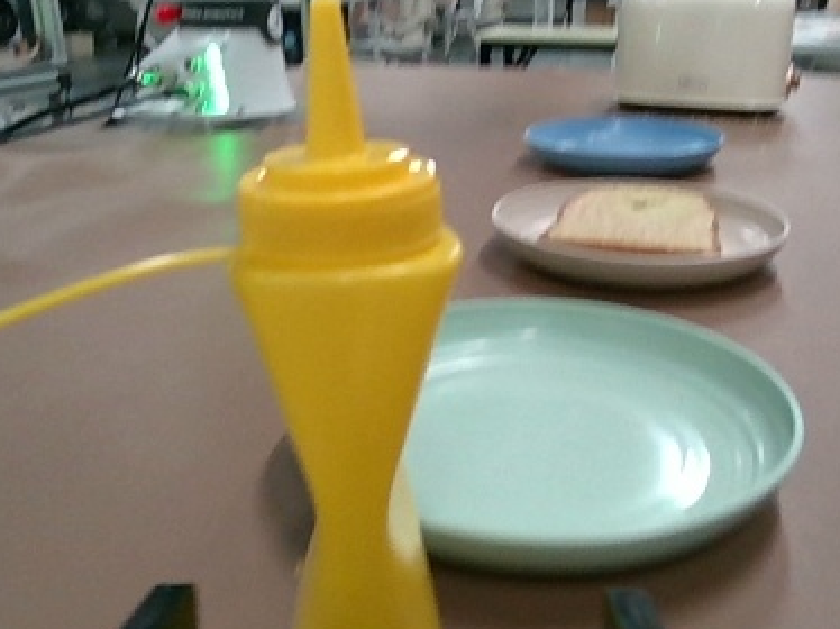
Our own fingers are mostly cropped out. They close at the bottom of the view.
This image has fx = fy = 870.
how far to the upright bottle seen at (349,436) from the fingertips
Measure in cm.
3.8 centimeters

